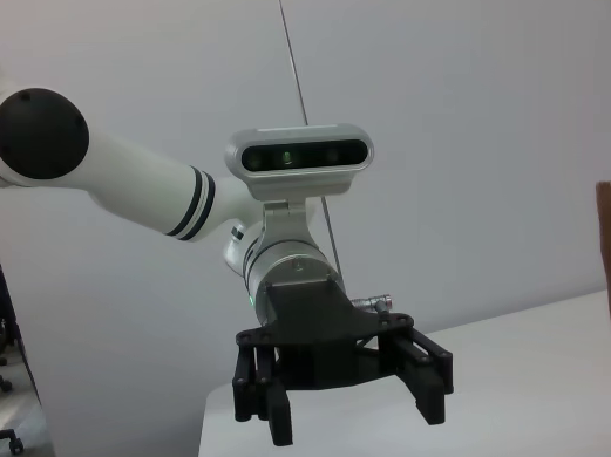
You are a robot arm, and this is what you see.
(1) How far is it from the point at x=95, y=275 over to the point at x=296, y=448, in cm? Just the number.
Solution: 35.0
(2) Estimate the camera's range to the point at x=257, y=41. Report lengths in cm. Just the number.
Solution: 84.4
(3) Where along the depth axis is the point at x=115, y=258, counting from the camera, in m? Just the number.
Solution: 0.853
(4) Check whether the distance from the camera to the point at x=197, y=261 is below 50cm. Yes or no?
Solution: No
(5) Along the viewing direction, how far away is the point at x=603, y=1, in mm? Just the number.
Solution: 890
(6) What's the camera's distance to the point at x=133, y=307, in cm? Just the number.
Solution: 86.2
